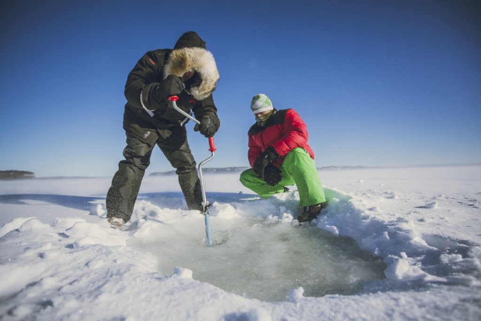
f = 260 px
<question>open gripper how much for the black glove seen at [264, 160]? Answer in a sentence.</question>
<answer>For the black glove seen at [264, 160], the width is 0.12 metres.</answer>
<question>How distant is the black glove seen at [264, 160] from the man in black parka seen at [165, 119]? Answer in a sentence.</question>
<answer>distance from the man in black parka seen at [165, 119] to the black glove seen at [264, 160] is roughly 0.87 metres</answer>
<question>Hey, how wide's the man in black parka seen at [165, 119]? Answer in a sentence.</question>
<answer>Side to side, the width of the man in black parka seen at [165, 119] is about 0.67 metres.</answer>
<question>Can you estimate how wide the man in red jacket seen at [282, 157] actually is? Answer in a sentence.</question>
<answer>From the image, the width of the man in red jacket seen at [282, 157] is estimated at 0.63 metres.</answer>
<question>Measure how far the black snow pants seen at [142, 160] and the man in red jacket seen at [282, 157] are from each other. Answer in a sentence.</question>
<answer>A string stretched from the black snow pants seen at [142, 160] to the man in red jacket seen at [282, 157] would measure 1.14 metres.</answer>
